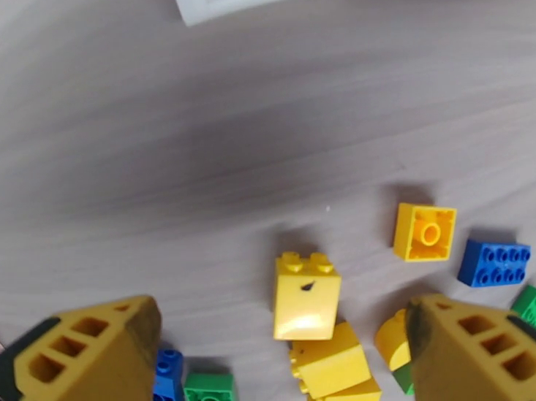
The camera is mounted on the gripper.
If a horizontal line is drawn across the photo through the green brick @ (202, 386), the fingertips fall above it.
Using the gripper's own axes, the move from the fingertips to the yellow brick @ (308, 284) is 0.5 inches to the right, 1.3 inches down and 1.7 inches forward.
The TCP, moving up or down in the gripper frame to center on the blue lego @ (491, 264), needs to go 2.0 inches down.
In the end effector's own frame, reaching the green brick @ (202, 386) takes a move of 2.0 inches to the left, 4.3 inches down and 0.5 inches forward.
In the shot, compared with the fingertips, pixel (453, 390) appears lower.
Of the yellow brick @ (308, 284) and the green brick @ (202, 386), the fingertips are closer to the yellow brick.
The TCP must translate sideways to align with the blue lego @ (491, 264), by 5.8 inches to the right.
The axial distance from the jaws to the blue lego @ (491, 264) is 2.2 inches.
